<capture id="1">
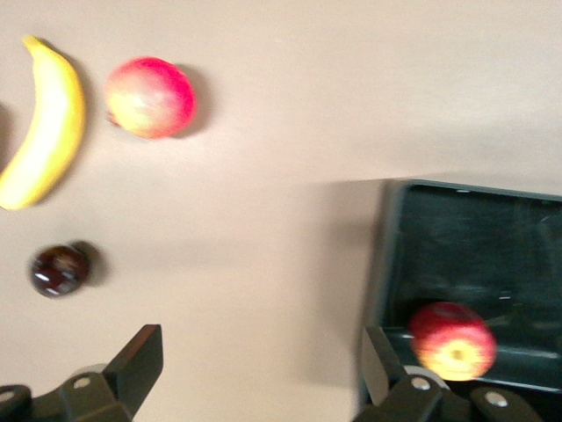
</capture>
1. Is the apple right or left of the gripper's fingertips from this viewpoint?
Right
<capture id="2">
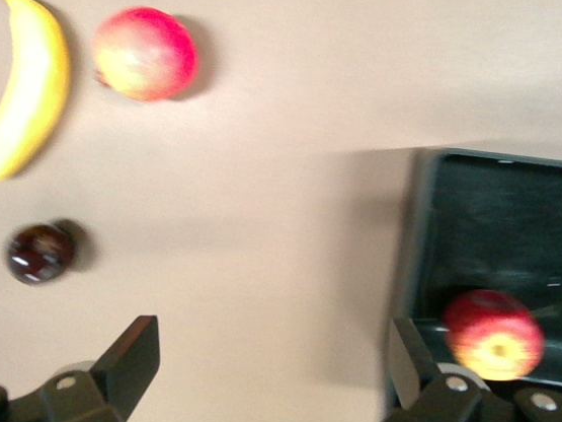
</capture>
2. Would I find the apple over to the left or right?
Right
